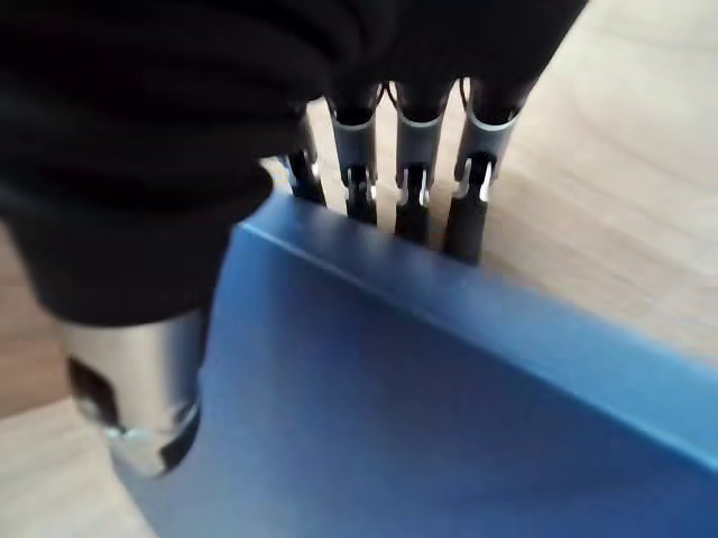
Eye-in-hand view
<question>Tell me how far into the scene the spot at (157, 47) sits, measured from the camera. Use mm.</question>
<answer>~43 mm</answer>
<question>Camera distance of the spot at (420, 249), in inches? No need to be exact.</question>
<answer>~5 in</answer>
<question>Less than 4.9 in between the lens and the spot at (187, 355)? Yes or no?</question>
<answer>yes</answer>
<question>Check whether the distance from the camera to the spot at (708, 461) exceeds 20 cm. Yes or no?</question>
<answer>no</answer>
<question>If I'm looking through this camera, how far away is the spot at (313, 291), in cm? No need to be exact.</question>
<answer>~11 cm</answer>
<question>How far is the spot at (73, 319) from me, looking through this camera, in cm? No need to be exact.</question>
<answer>~6 cm</answer>
